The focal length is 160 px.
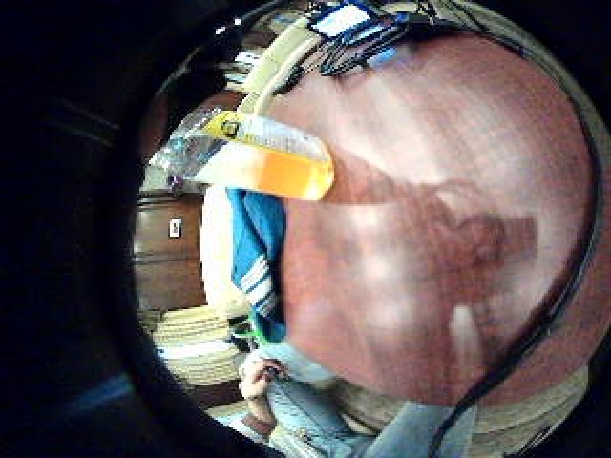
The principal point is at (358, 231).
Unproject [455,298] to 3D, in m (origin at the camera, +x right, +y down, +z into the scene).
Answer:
(0.061, 0.042, 0.079)

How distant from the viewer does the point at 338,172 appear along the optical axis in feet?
0.43

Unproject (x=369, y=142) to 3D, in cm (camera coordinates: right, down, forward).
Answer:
(0.9, -7.2, 11.4)

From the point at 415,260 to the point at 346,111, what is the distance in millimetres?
151

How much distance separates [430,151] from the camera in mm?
89

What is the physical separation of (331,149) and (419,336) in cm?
17.5

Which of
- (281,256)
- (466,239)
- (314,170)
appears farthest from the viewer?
(281,256)

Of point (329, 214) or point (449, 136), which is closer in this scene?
point (449, 136)

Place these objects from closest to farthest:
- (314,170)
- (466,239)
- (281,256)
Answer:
1. (466,239)
2. (314,170)
3. (281,256)

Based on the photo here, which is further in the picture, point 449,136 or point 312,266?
point 312,266

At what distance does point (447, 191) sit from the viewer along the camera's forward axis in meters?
0.09

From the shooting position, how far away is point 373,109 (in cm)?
11.1

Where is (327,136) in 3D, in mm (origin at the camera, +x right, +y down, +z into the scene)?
(-32, -97, 140)

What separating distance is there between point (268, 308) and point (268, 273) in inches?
2.17

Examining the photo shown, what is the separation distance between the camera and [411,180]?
97 millimetres

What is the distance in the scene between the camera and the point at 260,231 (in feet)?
0.61

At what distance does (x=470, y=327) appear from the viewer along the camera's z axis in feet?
0.23

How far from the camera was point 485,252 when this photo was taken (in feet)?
0.23

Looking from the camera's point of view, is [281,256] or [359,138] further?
[281,256]

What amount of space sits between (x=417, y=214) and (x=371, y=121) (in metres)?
0.09

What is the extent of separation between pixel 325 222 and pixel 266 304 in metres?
0.17

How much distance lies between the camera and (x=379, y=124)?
0.358 feet

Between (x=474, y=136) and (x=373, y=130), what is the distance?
0.08 meters
